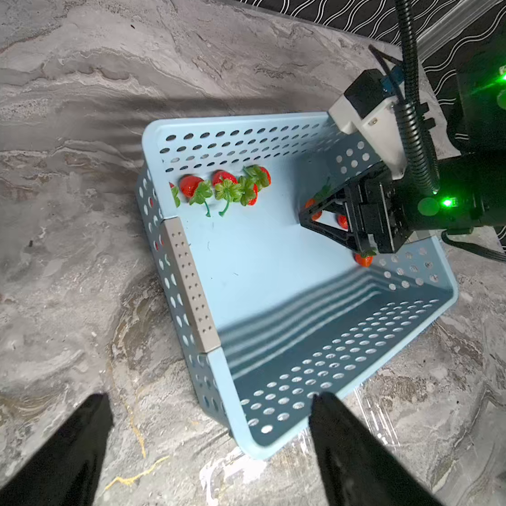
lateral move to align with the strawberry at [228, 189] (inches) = right: 0.5
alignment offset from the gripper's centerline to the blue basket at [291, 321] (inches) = right: 3.2, then down: 4.9
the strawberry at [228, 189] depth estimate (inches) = 11.9
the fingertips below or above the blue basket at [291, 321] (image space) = below
